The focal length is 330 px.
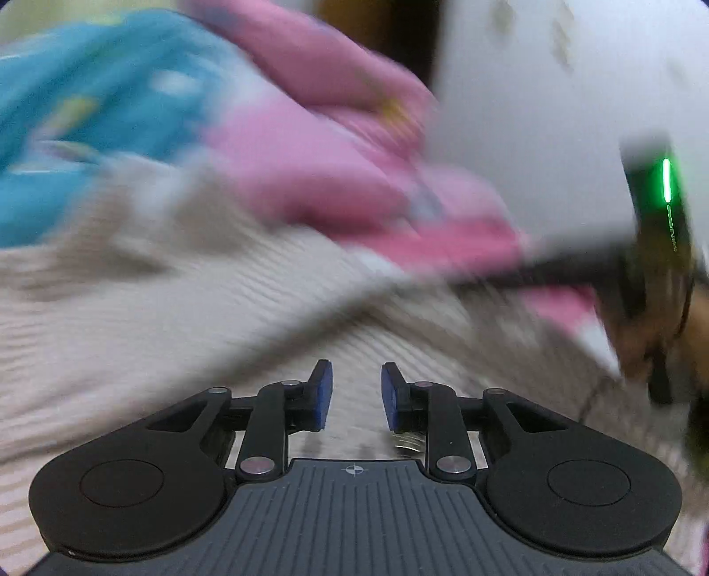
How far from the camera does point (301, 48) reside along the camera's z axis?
0.52 metres

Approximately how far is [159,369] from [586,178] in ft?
5.16

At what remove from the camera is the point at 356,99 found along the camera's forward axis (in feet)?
2.08

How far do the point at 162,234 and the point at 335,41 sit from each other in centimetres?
55.0

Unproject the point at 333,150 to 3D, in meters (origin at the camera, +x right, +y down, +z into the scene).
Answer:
(-0.034, -0.221, 0.483)

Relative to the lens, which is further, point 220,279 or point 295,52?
point 295,52

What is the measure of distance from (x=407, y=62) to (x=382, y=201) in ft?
6.72

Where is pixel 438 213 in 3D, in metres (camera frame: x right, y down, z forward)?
(0.181, -0.172, 0.690)

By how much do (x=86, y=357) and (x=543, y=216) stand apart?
5.332 feet

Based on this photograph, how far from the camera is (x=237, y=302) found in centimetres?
26.7

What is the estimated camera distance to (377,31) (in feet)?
6.41

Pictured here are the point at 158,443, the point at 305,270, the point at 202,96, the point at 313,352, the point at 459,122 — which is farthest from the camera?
the point at 459,122

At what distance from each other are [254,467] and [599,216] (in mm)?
1540

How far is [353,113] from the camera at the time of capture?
660 mm

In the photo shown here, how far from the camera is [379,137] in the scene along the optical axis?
2.055 feet

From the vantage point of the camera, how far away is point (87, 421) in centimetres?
13.2

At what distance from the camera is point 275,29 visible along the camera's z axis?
0.48 m

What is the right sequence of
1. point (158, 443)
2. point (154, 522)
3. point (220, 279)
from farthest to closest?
point (220, 279) > point (158, 443) > point (154, 522)

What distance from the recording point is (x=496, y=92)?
140.8 centimetres

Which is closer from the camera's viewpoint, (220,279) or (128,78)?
(220,279)

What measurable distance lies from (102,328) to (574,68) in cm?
180.2

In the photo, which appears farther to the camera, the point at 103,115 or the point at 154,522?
the point at 103,115

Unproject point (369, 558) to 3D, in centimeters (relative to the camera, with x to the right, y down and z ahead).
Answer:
(0.2, 4.2, 4.0)
